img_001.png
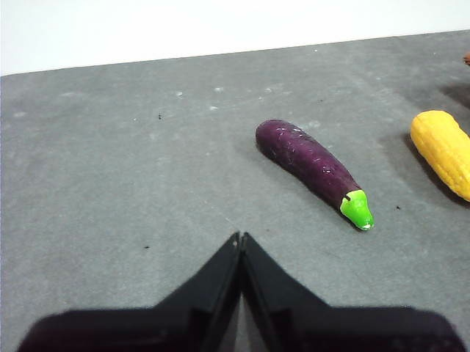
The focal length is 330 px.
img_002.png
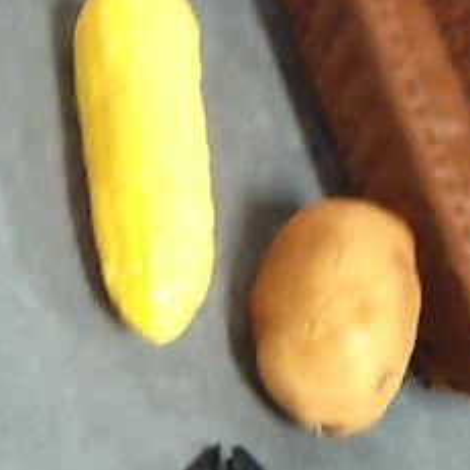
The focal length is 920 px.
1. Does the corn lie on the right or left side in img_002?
left
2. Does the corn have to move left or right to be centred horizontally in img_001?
left
